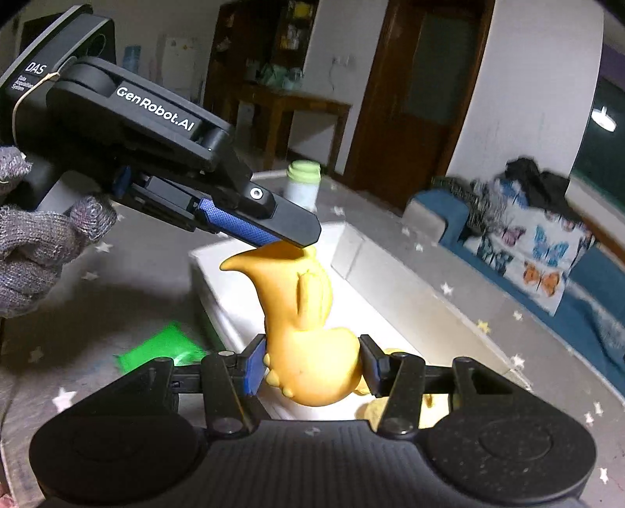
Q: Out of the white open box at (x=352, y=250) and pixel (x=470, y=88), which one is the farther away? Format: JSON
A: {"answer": "pixel (x=470, y=88)"}
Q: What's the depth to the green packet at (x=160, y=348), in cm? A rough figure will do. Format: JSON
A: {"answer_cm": 21}
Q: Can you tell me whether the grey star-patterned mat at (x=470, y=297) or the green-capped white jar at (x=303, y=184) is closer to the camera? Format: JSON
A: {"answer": "grey star-patterned mat"}
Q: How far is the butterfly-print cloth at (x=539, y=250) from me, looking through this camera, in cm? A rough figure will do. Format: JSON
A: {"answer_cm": 112}
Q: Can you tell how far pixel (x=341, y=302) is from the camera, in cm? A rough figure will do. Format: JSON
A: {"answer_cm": 33}
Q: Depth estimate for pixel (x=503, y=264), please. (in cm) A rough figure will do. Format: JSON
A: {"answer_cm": 121}
